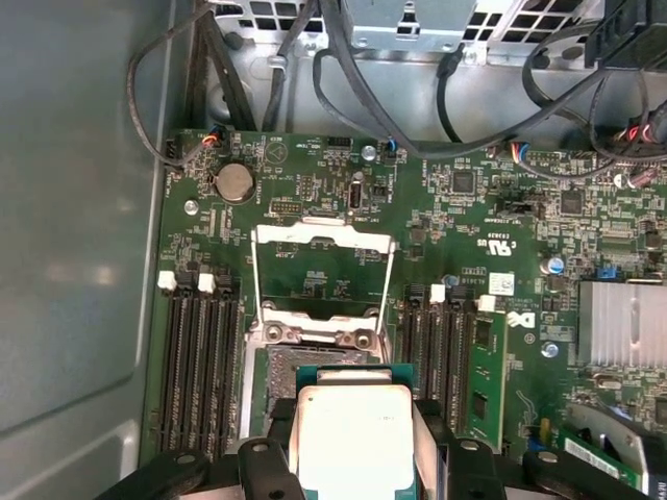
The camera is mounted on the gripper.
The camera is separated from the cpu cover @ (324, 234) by 8.6 inches.
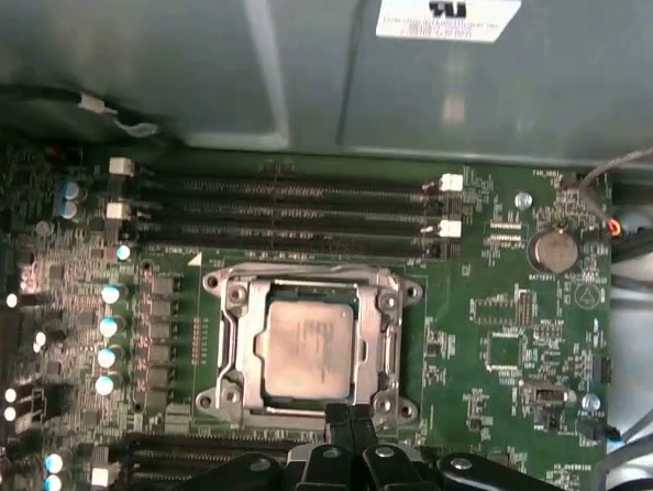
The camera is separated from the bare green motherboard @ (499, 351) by 8.1 inches.
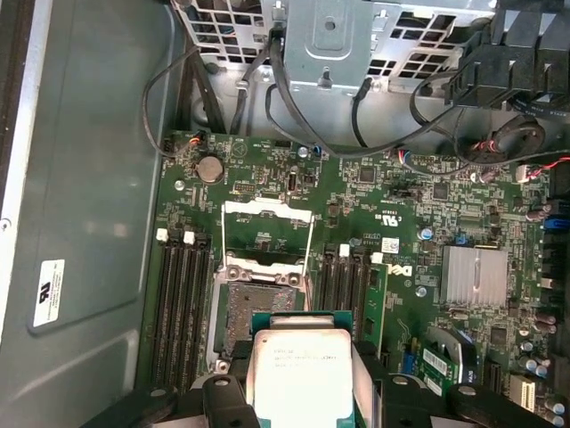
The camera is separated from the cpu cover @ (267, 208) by 10.8 inches.
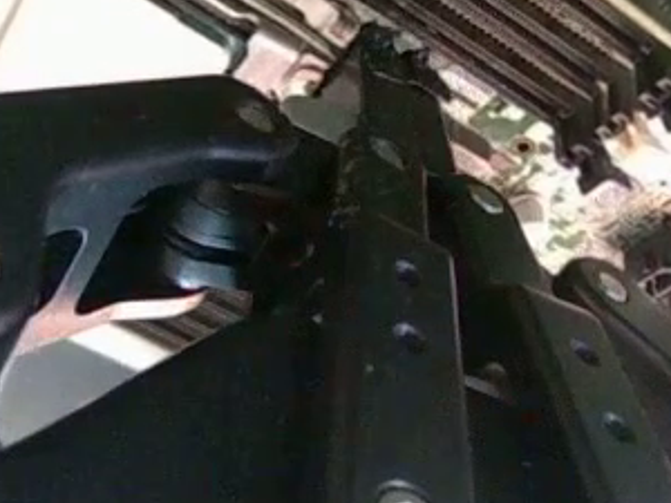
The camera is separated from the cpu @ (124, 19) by 6.2 inches.
